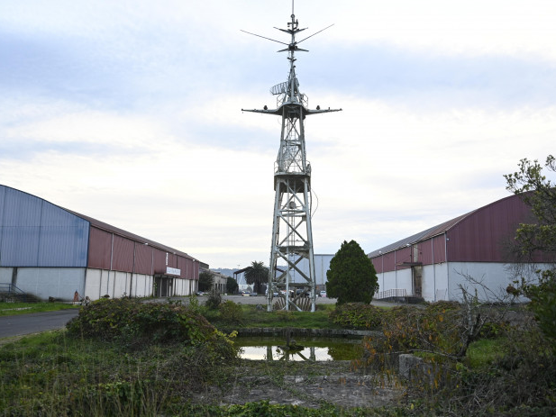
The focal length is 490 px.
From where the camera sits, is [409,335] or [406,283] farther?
[406,283]

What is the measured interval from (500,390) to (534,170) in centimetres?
1353

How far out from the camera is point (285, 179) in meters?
28.5

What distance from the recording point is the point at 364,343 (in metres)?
10.0

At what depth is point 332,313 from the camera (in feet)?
66.8

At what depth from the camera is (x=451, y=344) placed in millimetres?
7815

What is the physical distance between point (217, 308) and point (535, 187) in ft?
47.0

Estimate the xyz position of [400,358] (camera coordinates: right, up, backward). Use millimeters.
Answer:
(2210, -2712, -8765)

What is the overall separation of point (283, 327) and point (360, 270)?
298 inches

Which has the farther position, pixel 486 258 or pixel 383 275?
pixel 383 275

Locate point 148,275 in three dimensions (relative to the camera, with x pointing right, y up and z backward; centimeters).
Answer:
(-1302, -670, -4943)

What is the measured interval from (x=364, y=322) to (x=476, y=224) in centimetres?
1886

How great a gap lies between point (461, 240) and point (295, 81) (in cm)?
1608

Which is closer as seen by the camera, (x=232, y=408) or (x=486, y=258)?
(x=232, y=408)

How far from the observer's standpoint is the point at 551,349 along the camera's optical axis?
232 inches

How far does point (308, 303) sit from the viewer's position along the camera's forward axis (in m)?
28.0

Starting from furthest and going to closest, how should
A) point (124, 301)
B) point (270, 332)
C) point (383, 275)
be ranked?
point (383, 275) → point (270, 332) → point (124, 301)

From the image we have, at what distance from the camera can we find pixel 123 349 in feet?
34.3

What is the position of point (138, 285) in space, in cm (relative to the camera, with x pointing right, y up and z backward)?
(-1314, -721, -4637)

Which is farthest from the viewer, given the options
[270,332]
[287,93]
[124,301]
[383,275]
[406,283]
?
[383,275]

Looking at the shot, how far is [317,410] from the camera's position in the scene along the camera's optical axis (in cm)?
632

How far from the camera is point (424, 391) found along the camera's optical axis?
21.8 ft

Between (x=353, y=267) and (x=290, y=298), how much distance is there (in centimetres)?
473
